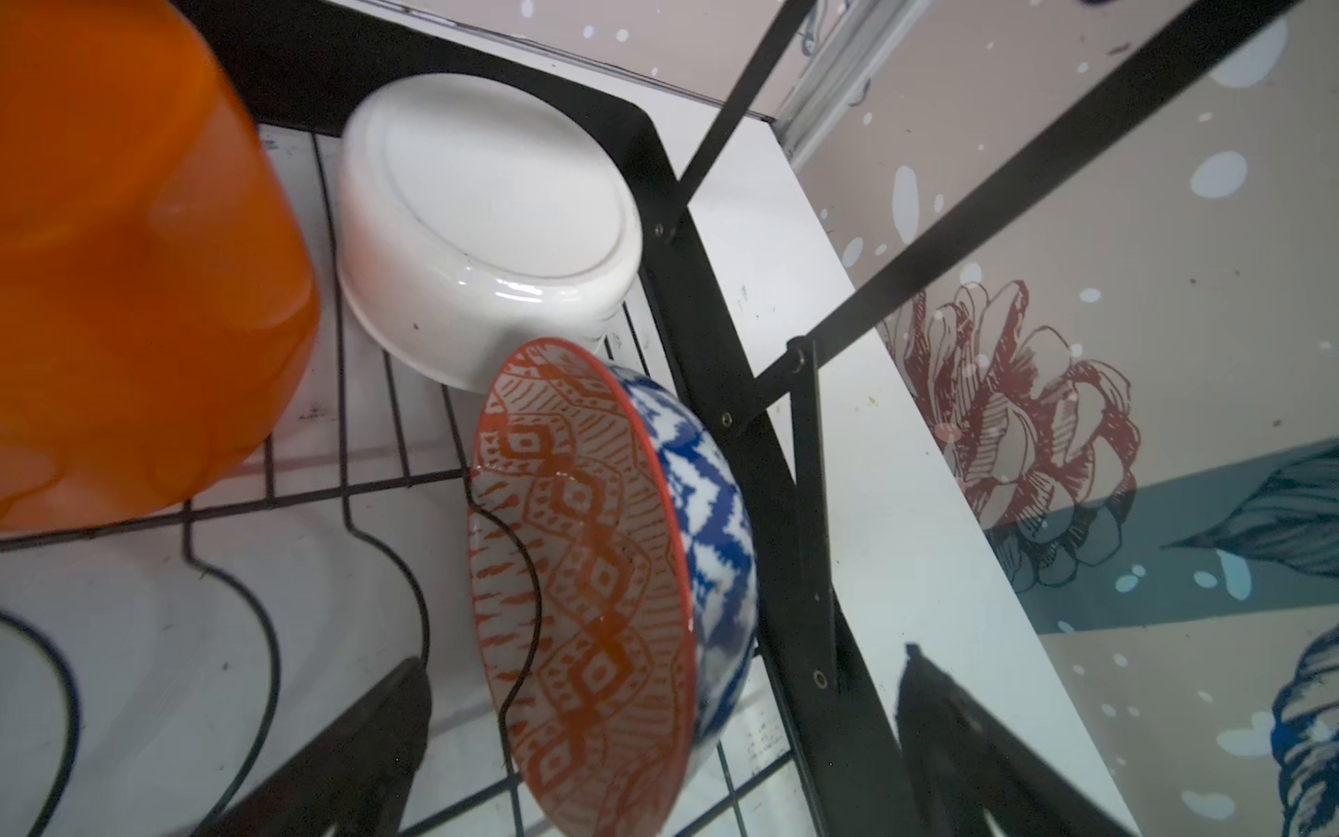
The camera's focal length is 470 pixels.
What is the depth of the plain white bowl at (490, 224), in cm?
15.5
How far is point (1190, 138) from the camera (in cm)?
29.0
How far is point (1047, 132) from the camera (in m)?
0.104
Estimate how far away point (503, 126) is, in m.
0.172
